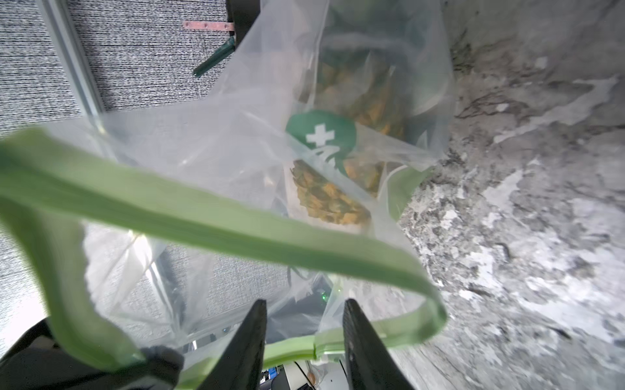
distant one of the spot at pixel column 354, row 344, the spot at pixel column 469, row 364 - The spot at pixel column 469, row 364.
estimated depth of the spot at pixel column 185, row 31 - 47.5 centimetres.
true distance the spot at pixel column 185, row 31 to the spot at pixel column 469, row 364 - 67.2 centimetres.
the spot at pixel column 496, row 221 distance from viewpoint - 14.4 centimetres.
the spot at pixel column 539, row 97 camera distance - 11.4 centimetres.
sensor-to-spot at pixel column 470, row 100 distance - 14.5 centimetres.
